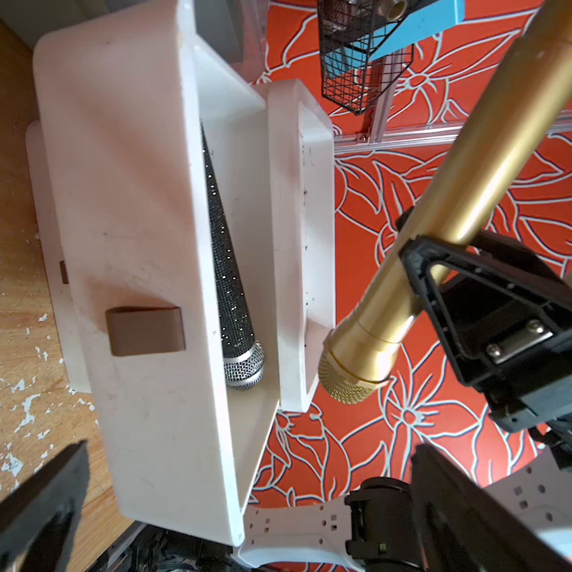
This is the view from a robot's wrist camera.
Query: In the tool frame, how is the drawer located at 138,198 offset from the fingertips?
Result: Left by 4.7 cm, up by 5.3 cm and forward by 7.9 cm
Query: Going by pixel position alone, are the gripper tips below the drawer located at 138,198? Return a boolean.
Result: True
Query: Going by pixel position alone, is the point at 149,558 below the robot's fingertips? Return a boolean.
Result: True
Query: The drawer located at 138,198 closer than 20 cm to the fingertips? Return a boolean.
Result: True
